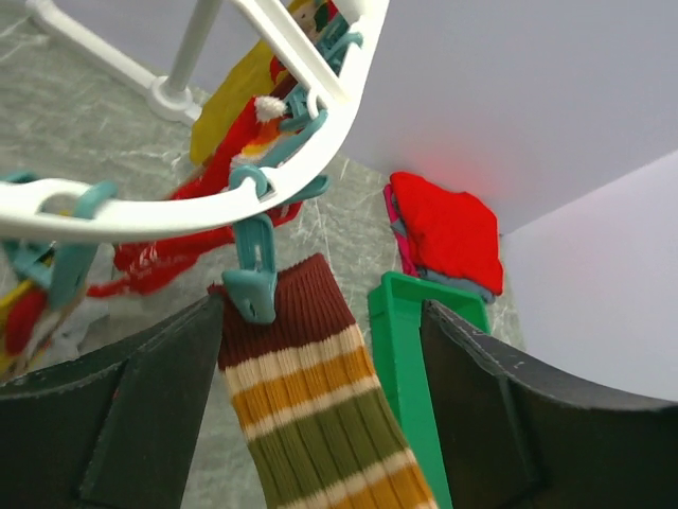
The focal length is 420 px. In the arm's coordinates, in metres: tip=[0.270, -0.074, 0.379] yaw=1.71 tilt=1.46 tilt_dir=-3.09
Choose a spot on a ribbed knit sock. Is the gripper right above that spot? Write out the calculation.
Ribbed knit sock: pixel (325, 440)
Spot straight below the gripper: (245, 351)
Error right in the image ≈ 0.041 m
Error up in the image ≈ -0.035 m
Image right, in the arm's axes = (cos(yaw), sin(yaw)) = (cos(1.71), sin(1.71)) = (-0.139, 0.990)
Image up, in the arm's axes = (-sin(yaw), cos(yaw)) = (-0.990, -0.139)
Move = error right × image right + error up × image up = 0.041 × (-0.139, 0.990) + (-0.035) × (-0.990, -0.139) = (0.029, 0.045) m
New position = tip + move = (0.270, -0.074) + (0.029, 0.045) = (0.299, -0.029) m
Length of the move = √(0.029² + 0.045²) = 0.054 m
Lined up (within 0.02 m)? 0.054 ≥ 0.02, so no
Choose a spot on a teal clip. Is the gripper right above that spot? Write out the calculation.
Teal clip: pixel (250, 285)
Spot straight below the gripper: (245, 351)
Error right in the image ≈ -0.017 m
Error up in the image ≈ 0.013 m
Image right, in the arm's axes = (cos(yaw), sin(yaw)) = (cos(1.71), sin(1.71)) = (-0.139, 0.990)
Image up, in the arm's axes = (-sin(yaw), cos(yaw)) = (-0.990, -0.139)
Move = error right × image right + error up × image up = -0.017 × (-0.139, 0.990) + 0.013 × (-0.990, -0.139) = (-0.011, -0.019) m
New position = tip + move = (0.270, -0.074) + (-0.011, -0.019) = (0.259, -0.093) m
Length of the move = √((-0.011)² + (-0.019)²) = 0.022 m
Lined up (within 0.02 m)? 0.022 ≥ 0.02, so no
